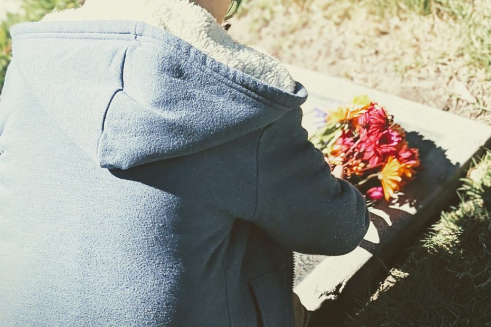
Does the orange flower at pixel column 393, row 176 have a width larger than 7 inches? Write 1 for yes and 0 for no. 0
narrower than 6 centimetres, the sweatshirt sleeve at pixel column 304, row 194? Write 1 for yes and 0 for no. 0
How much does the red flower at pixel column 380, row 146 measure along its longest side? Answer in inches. 3.3 inches
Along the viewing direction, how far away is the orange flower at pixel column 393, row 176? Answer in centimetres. 161.6 centimetres
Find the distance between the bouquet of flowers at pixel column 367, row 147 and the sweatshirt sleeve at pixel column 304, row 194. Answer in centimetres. 49.2 centimetres
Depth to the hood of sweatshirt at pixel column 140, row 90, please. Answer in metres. 1.074 metres
